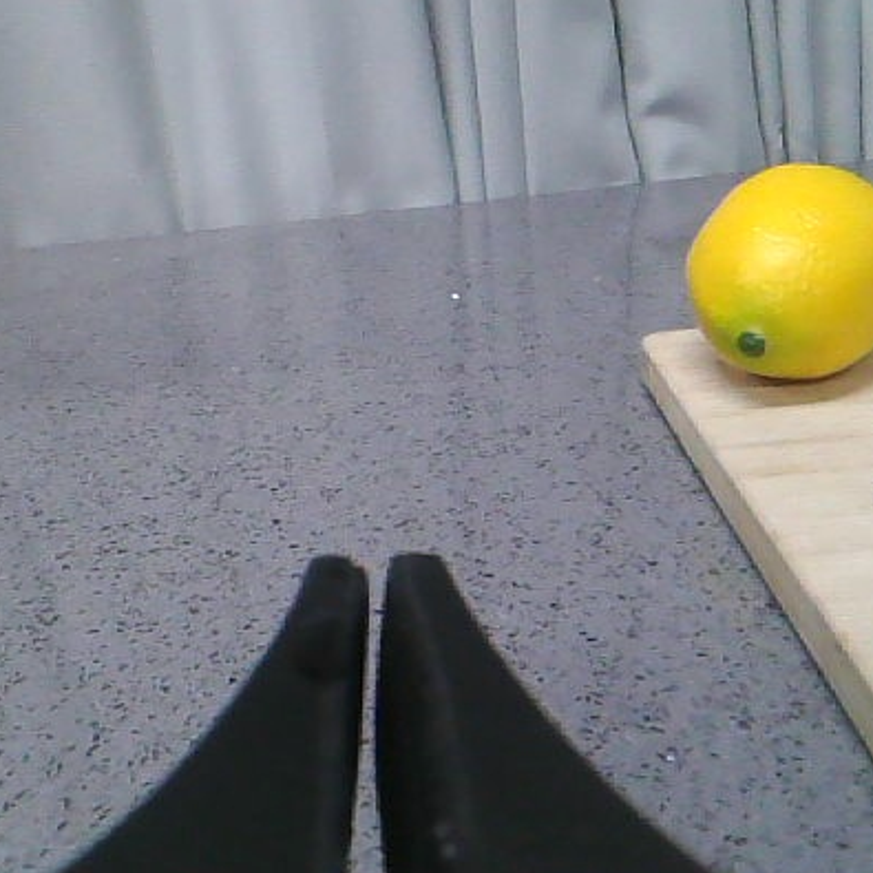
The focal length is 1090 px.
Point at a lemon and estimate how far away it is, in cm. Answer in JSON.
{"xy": [801, 261], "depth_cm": 33.7}
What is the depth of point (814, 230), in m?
0.34
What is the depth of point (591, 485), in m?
0.35
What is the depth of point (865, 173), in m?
0.70
